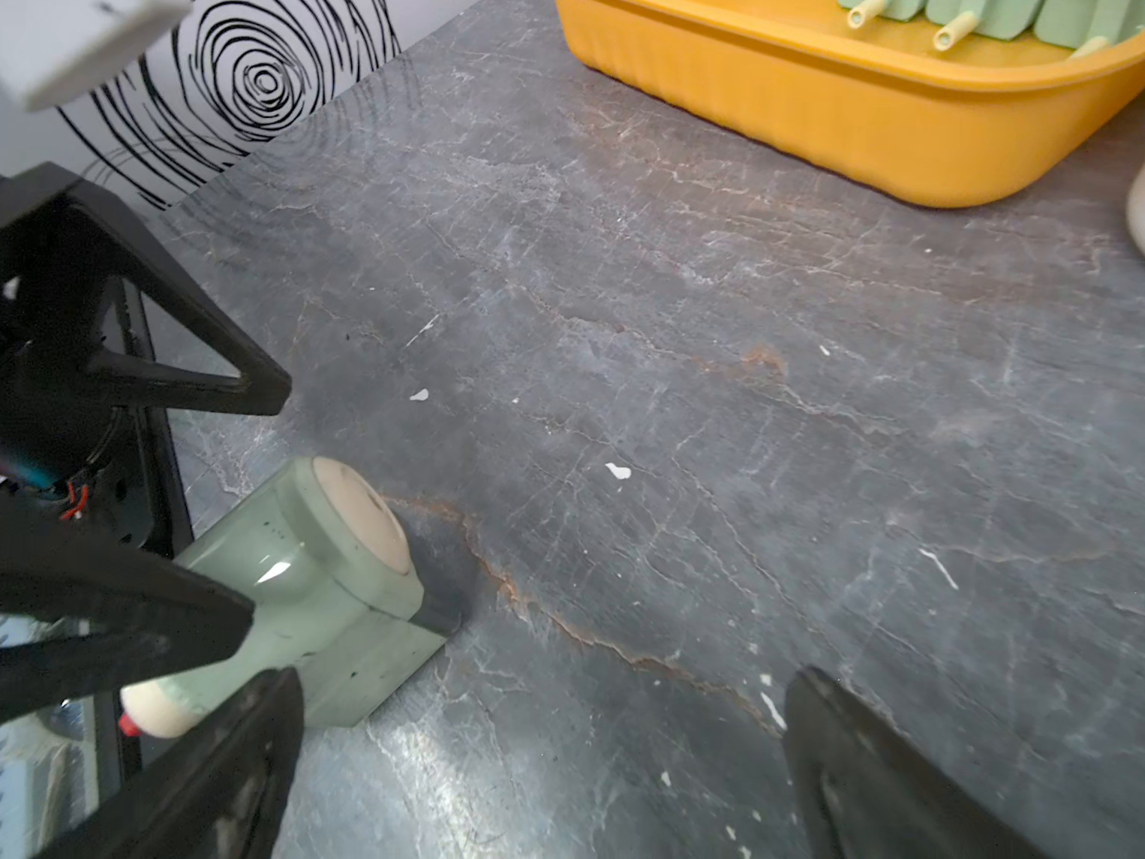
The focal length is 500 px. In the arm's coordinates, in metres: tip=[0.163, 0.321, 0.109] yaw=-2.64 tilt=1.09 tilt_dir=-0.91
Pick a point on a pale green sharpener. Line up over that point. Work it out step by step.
Pale green sharpener: pixel (308, 547)
Spot straight below the gripper: (623, 731)
Offset right in the picture: about -0.072 m
Offset up in the picture: about 0.036 m
Picture right, in the arm's axes = (cos(yaw), sin(yaw)) = (cos(-2.64), sin(-2.64)) = (-0.877, -0.481)
Picture up, in the arm's axes = (-sin(yaw), cos(yaw)) = (0.481, -0.877)
Move = offset right * picture right + offset up * picture up = -0.072 * (-0.877, -0.481) + 0.036 * (0.481, -0.877) = (0.080, 0.003) m
New position = tip + move = (0.163, 0.321) + (0.080, 0.003) = (0.243, 0.324) m
Length of the move = sqrt(0.080^2 + 0.003^2) = 0.080 m
Lined up before the move (within 0.02 m)? 0.080 >= 0.02, so no
